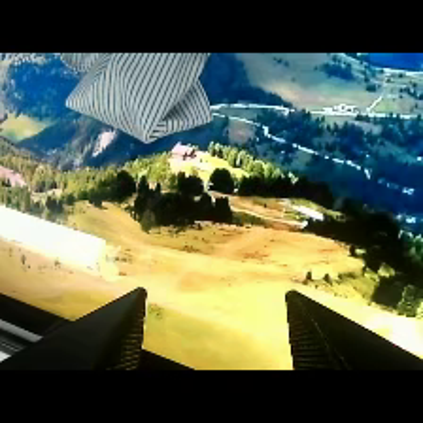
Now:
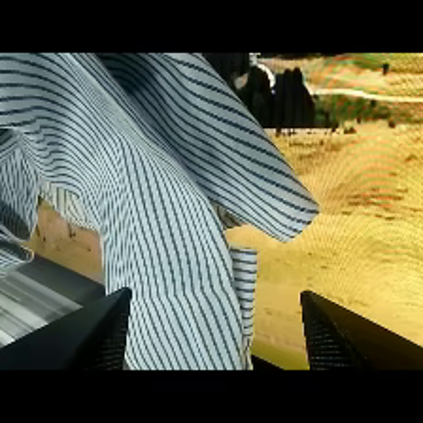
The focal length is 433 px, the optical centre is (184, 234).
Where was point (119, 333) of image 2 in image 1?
on the gripper
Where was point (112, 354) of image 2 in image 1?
on the gripper
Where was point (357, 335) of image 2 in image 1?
on the gripper
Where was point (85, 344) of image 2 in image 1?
on the gripper
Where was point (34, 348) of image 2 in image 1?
on the gripper
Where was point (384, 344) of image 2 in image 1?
on the gripper
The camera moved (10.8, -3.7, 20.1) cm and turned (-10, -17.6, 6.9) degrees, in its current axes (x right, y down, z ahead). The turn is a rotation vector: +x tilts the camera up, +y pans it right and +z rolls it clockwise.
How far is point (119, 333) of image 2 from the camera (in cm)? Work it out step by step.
Same point in image 1: it moves with the camera, so can't triangulate
Estimated depth: about 15.4 cm
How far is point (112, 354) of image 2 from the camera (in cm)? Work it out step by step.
Same point in image 1: it moves with the camera, so can't triangulate
Estimated depth: about 14.8 cm
